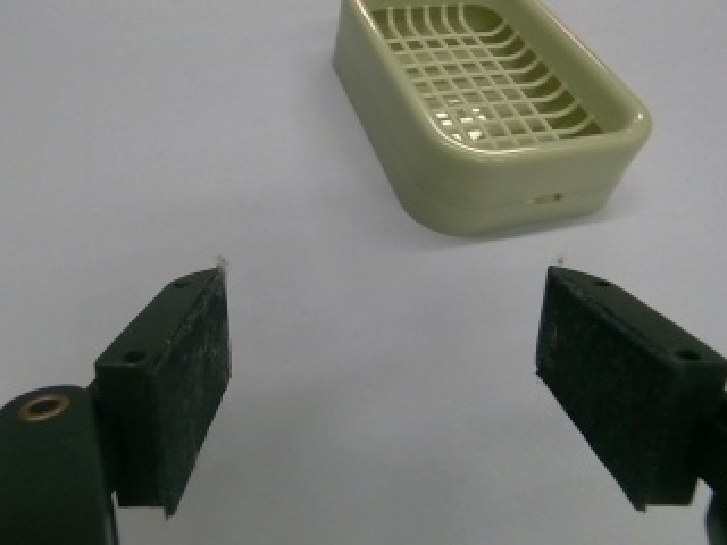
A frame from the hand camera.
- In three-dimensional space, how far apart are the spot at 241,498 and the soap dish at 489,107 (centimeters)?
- Somewhere around 15.5 cm.
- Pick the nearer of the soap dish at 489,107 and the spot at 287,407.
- The spot at 287,407 is closer to the camera.
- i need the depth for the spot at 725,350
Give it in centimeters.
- The spot at 725,350 sits about 15.5 cm away.
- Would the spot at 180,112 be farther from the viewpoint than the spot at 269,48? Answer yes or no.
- No
